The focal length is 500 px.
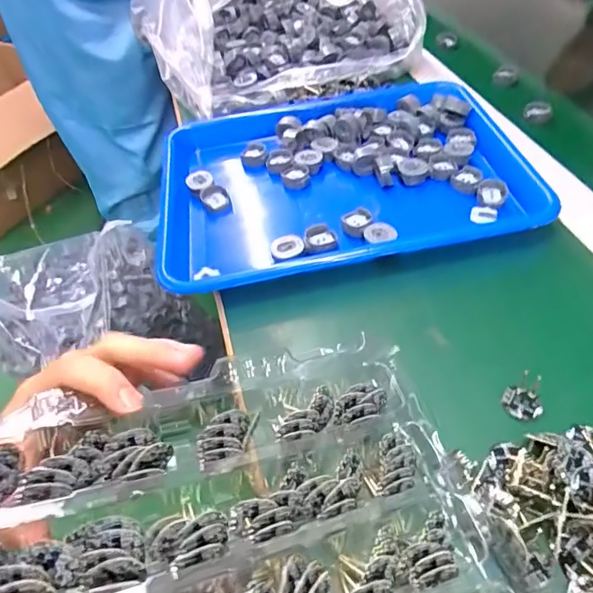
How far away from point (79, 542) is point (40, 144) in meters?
1.483

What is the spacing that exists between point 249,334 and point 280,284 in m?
0.048

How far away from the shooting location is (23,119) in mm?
1413

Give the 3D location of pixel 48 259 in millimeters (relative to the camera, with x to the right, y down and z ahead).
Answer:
(-449, -70, 931)

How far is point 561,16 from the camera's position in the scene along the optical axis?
1.514m

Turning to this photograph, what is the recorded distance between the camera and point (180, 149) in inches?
21.15

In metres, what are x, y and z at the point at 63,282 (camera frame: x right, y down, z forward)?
(-0.414, -0.028, 0.916)

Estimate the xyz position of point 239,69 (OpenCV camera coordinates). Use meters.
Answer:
(-0.067, -0.269, 0.574)

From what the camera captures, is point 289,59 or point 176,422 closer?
point 176,422

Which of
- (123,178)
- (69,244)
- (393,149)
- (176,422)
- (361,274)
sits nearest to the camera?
(176,422)

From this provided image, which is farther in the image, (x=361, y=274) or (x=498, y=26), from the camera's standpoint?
(x=498, y=26)

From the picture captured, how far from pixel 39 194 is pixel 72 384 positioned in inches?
60.66

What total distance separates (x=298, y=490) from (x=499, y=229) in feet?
0.870

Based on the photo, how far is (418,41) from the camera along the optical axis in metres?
0.567

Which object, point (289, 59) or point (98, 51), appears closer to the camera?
point (289, 59)

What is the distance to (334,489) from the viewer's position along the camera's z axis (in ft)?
0.856

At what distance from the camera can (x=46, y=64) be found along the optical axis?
39.40 inches

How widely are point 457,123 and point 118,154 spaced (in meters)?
0.884

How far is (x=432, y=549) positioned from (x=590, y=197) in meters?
0.329

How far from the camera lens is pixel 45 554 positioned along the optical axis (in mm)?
220

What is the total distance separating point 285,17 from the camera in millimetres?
651

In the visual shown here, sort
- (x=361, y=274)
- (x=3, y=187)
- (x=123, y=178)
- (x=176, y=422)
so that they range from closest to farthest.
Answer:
(x=176, y=422)
(x=361, y=274)
(x=123, y=178)
(x=3, y=187)

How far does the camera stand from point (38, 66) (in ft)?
3.311
